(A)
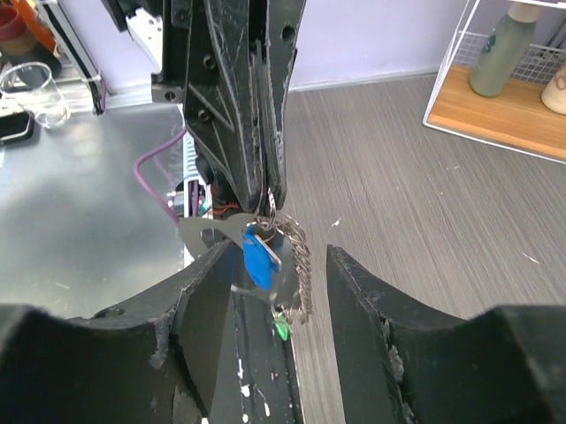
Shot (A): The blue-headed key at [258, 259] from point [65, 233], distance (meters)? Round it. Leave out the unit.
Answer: 0.50
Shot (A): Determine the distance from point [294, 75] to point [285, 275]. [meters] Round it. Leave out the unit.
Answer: 0.64
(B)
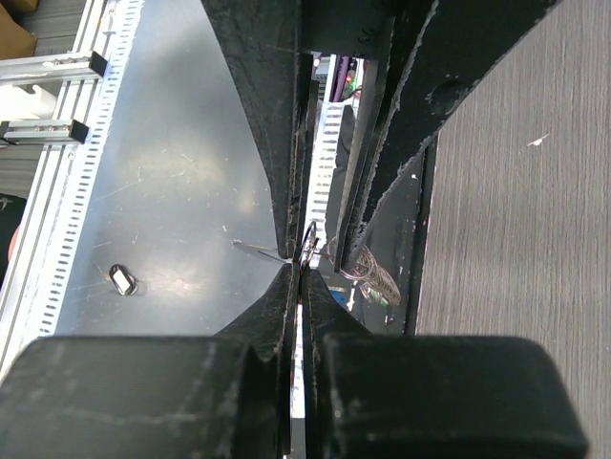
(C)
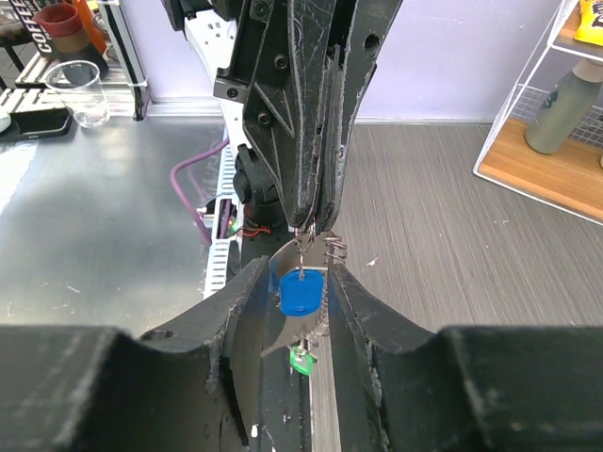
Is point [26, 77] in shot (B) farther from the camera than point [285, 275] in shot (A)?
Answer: yes
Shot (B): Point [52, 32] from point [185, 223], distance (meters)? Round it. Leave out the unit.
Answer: 2.05
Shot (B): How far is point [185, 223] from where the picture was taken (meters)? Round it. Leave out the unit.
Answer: 0.48
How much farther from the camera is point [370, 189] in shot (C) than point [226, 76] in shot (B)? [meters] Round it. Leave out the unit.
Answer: 0.11
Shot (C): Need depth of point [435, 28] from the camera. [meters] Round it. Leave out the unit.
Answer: 0.66
